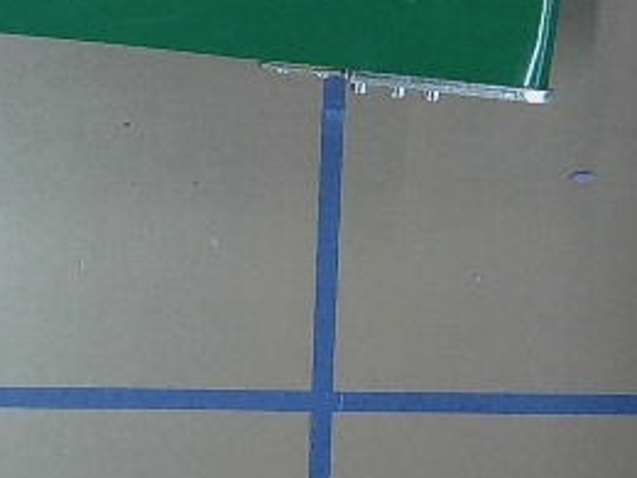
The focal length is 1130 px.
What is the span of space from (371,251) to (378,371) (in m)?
0.058

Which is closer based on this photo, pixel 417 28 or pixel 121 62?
pixel 417 28

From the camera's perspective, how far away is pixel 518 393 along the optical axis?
0.554 metres

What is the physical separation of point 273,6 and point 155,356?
0.190m

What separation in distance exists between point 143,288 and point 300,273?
7.3 centimetres

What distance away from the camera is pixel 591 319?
54.7cm

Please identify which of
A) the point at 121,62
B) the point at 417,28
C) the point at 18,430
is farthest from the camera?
the point at 18,430

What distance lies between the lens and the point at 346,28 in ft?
1.407

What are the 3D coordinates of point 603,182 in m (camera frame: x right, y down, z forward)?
(0.130, -0.026, 0.530)

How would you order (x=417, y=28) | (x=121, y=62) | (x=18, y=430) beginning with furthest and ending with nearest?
(x=18, y=430)
(x=121, y=62)
(x=417, y=28)

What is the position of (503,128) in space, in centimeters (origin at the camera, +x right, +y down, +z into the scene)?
(8.4, -5.0, 51.9)

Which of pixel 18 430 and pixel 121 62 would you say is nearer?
pixel 121 62

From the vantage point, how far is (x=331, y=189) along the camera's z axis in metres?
0.520

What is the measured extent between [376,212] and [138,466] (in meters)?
0.166

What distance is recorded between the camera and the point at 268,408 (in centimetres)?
54.6

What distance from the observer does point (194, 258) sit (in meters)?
0.524

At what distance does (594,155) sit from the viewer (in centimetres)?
52.6

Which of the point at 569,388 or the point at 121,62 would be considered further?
the point at 569,388

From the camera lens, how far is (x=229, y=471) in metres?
0.553

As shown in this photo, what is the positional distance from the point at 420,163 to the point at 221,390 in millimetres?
142

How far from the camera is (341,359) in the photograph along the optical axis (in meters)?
0.542

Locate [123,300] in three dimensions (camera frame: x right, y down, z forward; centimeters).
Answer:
(-9.0, 2.8, 52.6)

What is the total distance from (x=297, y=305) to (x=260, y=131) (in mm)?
84
